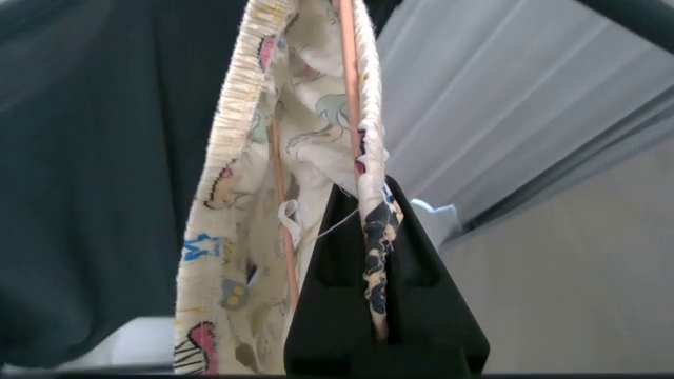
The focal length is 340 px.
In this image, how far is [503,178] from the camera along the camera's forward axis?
1.441m

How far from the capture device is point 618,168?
100.0 cm

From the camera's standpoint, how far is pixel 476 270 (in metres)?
1.364

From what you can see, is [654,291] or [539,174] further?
[539,174]

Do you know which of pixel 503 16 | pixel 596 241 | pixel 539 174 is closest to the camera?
pixel 503 16

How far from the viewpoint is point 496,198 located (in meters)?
1.563

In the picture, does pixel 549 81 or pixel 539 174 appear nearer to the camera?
pixel 549 81

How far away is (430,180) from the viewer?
1.442 m

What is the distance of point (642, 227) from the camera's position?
927 mm

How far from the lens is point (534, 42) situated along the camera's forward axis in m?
0.886

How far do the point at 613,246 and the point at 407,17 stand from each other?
2.924 feet

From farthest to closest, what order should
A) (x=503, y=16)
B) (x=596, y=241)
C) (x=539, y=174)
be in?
(x=539, y=174)
(x=596, y=241)
(x=503, y=16)

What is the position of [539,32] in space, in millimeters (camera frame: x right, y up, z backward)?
(531, 400, -861)

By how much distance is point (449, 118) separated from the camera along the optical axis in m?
1.118

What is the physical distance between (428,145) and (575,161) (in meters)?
0.543

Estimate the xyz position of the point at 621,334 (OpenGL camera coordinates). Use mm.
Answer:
(810, -412, -930)

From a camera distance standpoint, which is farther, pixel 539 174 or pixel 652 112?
pixel 539 174

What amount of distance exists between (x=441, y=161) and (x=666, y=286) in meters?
0.734

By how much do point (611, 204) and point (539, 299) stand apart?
0.382m

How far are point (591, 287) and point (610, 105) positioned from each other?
0.593 meters

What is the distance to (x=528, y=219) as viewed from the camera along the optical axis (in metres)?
1.233

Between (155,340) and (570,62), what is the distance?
1397mm

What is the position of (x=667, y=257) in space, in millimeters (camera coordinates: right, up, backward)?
(880, -185, -874)
